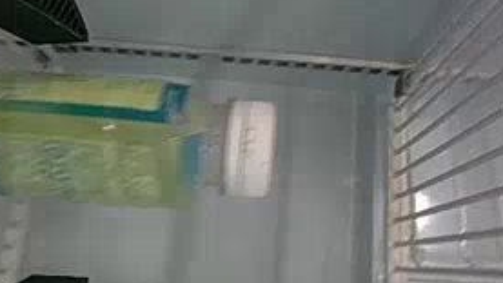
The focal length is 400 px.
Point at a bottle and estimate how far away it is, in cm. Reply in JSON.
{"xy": [113, 140], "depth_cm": 14.4}
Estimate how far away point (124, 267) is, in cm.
30.7
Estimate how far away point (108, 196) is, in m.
0.158
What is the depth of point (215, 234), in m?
0.311
